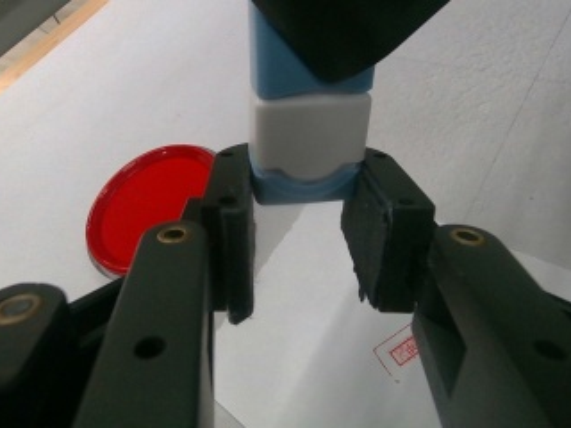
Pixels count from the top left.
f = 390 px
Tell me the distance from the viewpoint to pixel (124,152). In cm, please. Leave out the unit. 24.2
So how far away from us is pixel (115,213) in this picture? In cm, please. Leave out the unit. 19.5
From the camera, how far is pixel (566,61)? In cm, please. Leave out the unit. 18.9
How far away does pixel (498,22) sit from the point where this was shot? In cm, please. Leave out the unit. 21.6
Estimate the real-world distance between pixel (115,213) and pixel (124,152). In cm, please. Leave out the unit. 6.3
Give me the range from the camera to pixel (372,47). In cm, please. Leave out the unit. 9.4
